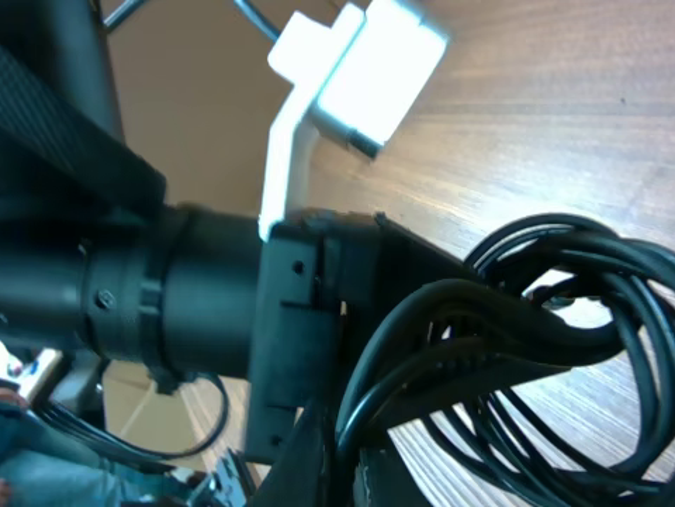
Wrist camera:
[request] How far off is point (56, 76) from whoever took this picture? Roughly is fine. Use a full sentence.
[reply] From where the picture was taken, point (56, 76) is about 11 cm away.
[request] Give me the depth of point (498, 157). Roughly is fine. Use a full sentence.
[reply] The range from the camera to point (498, 157) is 47 cm.
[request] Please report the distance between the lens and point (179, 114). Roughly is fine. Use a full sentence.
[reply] The picture puts point (179, 114) at a depth of 74 cm.
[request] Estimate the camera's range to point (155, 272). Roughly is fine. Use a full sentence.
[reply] The camera depth at point (155, 272) is 13 cm.
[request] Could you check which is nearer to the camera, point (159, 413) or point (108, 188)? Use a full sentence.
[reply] Between point (108, 188) and point (159, 413), the nearer to the camera turns out to be point (108, 188).
